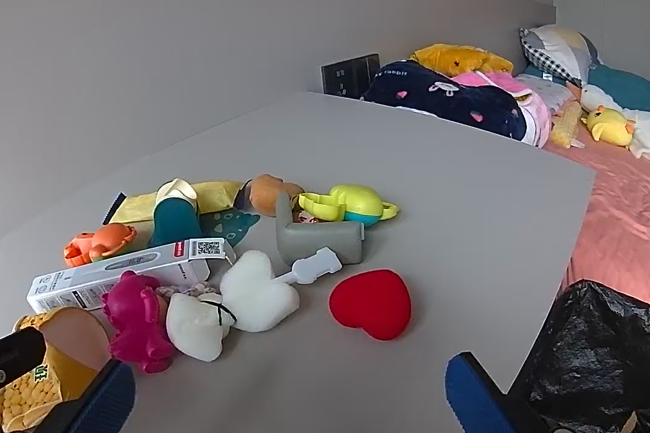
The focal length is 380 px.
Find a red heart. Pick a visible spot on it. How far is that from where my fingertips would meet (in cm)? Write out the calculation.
Where the fingertips would meet: pixel (292, 358), depth ≈ 12.9 cm
Red heart: pixel (373, 301), depth ≈ 20.6 cm
Ahead = object depth − fingertip depth = 20.6 − 12.9 = 7.7 cm
Right of the fingertips ≈ 4.6 cm
Down from the fingertips ≈ -1.0 cm
Total distance = √(ahead² + right² + down²) = √(7.7² + 4.6² + (-1.0)²) = 9.0 cm
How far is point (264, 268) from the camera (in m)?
0.23
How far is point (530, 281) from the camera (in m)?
0.22
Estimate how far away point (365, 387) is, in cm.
18.8
